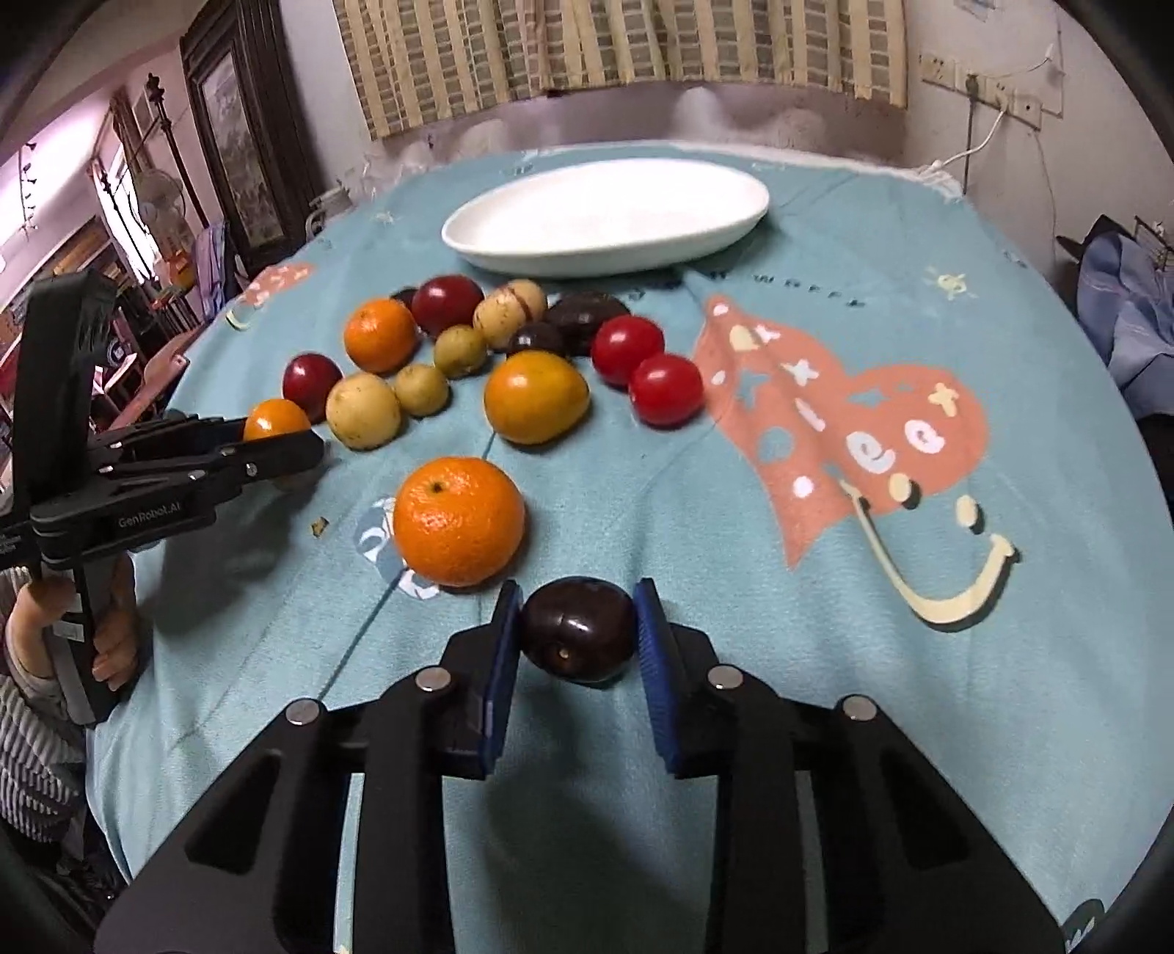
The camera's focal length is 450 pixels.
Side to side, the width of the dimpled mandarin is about 4.4 cm.
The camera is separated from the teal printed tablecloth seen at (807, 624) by 11.3 cm.
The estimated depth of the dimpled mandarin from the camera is 13.1 cm.
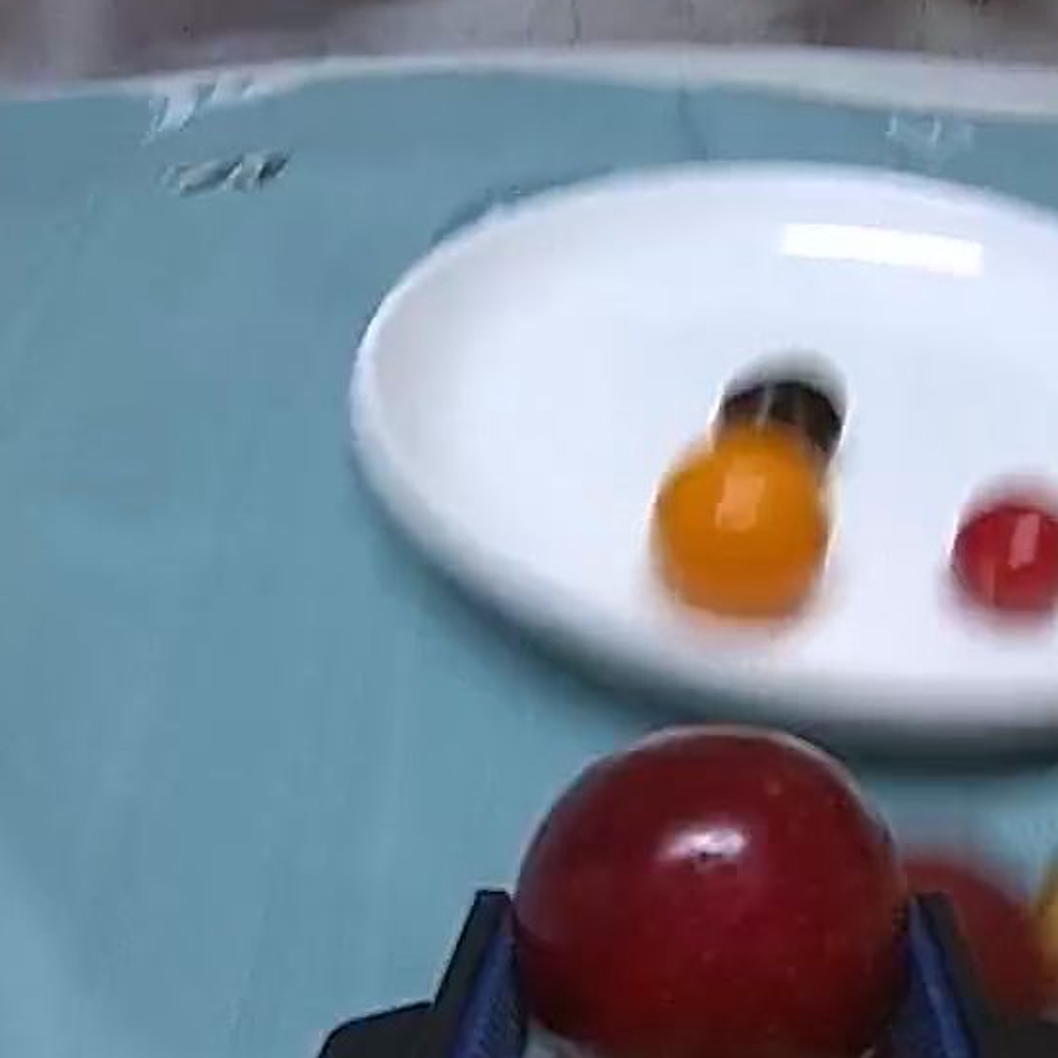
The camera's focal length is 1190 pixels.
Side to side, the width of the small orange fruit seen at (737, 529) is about 3.5 cm.
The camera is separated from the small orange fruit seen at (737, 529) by 23.3 cm.
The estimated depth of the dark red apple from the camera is 9.5 cm.
